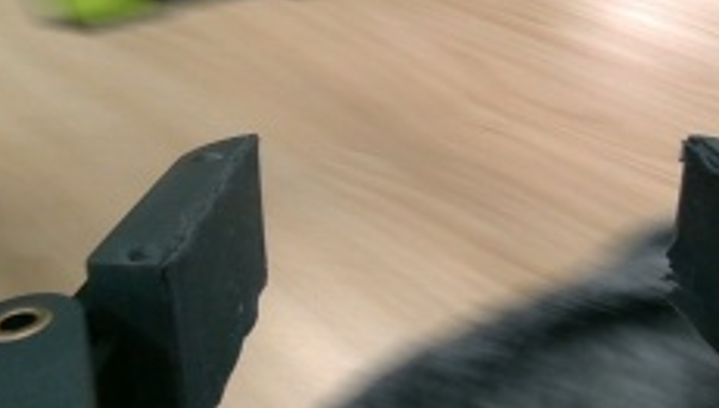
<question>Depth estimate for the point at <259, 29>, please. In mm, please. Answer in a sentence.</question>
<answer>The point at <259, 29> appears at a camera distance of 395mm.</answer>
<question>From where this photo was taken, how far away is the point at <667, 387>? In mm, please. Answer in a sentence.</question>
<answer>The estimated depth of the point at <667, 387> from the camera is 194mm.</answer>
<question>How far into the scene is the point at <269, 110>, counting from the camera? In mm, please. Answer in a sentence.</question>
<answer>The camera sees the point at <269, 110> at a depth of 332mm.</answer>
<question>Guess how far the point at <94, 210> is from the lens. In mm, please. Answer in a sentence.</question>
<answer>Relative to the camera, the point at <94, 210> sits at a depth of 286mm.</answer>
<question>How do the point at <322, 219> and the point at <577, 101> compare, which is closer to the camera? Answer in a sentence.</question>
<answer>Between the point at <322, 219> and the point at <577, 101>, the one that comes first in depth is the point at <322, 219>.</answer>
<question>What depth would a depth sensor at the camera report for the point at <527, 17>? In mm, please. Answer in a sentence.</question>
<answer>From where the picture was taken, the point at <527, 17> is about 386mm away.</answer>
